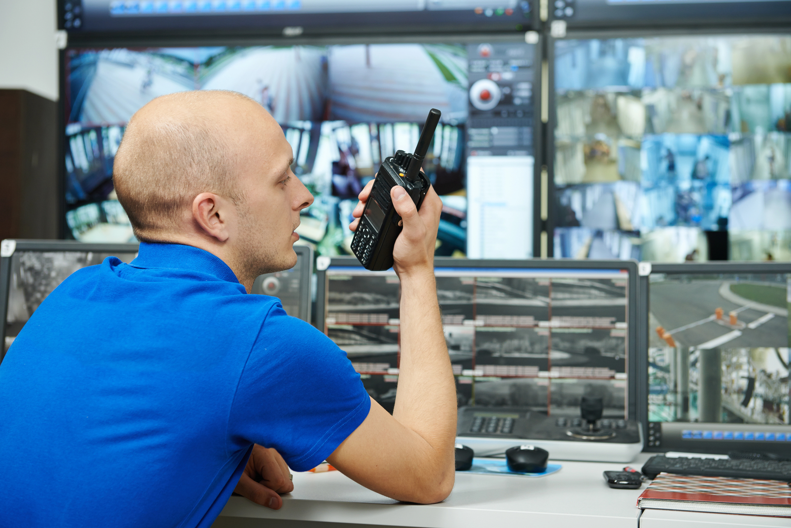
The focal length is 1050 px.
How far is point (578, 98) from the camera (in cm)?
224.6
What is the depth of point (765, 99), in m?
2.187
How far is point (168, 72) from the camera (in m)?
2.378
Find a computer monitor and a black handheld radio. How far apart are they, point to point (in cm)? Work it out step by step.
Computer monitor: pixel (333, 128), depth: about 233.8 cm
Black handheld radio: pixel (381, 205), depth: about 127.0 cm
Difference in the image plane: about 25.9 cm
Depth difference = 233.8 - 127.0 = 106.8 cm
Straight-line distance = sqrt(difference in the image plane^2 + depth difference^2) = sqrt(25.9^2 + 106.8^2) = 109.9 cm
